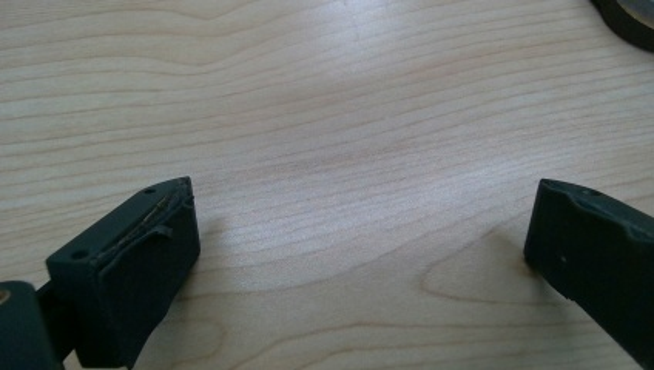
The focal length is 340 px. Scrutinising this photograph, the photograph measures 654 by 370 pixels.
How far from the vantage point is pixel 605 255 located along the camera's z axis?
63mm

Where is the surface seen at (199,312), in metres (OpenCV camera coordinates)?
(-0.035, 0.034, 0.090)

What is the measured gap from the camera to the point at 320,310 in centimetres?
9.0

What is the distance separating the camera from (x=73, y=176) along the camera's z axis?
0.107 meters

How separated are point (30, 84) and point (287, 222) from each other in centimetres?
11.1

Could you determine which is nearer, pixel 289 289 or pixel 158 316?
pixel 158 316

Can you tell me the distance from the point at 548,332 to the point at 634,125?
0.079 m

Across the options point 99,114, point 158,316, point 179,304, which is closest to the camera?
point 158,316

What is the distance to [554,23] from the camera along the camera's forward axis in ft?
0.434

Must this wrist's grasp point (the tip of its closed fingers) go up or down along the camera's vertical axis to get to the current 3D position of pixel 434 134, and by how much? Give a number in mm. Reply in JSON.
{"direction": "up", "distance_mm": 19}

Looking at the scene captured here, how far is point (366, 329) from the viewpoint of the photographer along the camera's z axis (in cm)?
8.8

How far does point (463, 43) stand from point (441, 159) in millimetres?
53

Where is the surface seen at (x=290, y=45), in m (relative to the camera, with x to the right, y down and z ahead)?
(-0.014, -0.054, 0.129)

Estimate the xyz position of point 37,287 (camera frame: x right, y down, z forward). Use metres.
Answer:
(-0.081, 0.029, 0.093)

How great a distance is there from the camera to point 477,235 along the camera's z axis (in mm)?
98

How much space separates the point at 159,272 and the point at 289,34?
10.1 cm

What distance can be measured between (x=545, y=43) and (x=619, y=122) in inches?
1.56

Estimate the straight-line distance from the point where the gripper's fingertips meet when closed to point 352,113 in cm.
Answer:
2.7

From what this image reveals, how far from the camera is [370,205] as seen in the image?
0.102m

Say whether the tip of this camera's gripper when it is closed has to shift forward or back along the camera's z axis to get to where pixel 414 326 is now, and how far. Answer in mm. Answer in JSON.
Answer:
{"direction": "back", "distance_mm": 24}

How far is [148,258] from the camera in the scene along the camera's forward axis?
0.066 meters

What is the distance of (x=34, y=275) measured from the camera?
0.095 meters

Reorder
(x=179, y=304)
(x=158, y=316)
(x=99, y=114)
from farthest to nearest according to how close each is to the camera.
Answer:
(x=99, y=114) → (x=179, y=304) → (x=158, y=316)

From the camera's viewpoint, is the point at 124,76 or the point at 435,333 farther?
the point at 124,76

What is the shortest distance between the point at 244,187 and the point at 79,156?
0.057 m

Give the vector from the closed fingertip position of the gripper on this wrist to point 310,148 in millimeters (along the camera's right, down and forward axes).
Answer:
(-15, -14, -1)

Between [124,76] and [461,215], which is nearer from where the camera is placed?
[461,215]
